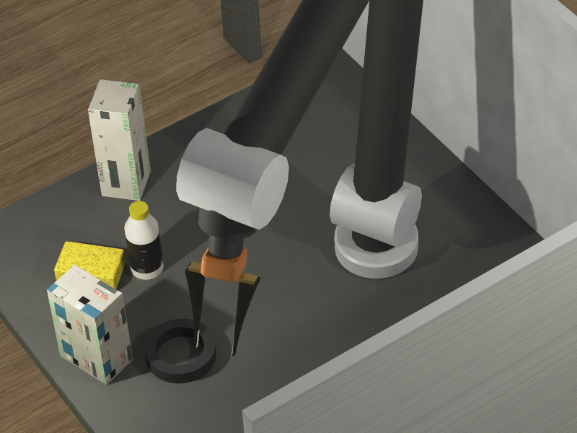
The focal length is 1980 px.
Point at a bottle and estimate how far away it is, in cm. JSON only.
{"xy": [143, 242], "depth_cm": 313.8}
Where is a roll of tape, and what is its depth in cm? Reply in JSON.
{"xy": [182, 370], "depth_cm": 304.3}
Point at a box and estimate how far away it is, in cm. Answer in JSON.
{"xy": [120, 139], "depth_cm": 322.0}
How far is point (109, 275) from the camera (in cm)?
316.2
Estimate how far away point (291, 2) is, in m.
4.942
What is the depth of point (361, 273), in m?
3.179
